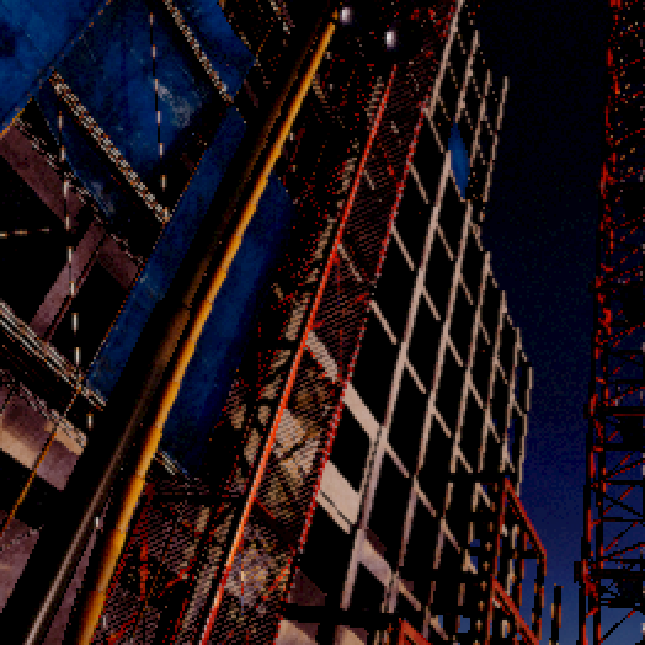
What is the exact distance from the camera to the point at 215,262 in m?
18.1

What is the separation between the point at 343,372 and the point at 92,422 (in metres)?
7.52

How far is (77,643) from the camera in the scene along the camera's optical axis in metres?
13.8

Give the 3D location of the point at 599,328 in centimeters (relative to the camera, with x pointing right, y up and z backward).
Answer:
(1057, -18, -2894)

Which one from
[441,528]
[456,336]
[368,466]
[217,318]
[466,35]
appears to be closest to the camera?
[217,318]

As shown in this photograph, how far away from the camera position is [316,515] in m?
28.3

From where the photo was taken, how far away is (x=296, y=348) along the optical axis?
19.9 m

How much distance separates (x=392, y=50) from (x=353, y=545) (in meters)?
21.9

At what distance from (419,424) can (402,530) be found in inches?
186

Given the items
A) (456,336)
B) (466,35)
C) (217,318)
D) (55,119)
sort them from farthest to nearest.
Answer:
(466,35) → (456,336) → (217,318) → (55,119)

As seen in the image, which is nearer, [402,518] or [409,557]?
[402,518]

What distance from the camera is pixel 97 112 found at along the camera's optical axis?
16217mm

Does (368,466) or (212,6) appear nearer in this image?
(212,6)

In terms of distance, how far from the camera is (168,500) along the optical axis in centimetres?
1910

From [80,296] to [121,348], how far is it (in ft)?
14.6

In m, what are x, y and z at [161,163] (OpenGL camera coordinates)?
(-3.34, 3.47, -17.15)

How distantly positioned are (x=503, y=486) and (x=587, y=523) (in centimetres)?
968

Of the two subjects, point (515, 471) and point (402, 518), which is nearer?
point (402, 518)

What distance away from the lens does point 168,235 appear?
1732 centimetres

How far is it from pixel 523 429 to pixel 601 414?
2473 centimetres

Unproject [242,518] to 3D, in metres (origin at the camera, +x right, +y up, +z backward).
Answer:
(-1.54, -4.00, -17.64)

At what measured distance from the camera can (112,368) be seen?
1588cm

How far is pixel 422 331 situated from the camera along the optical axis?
3915 cm
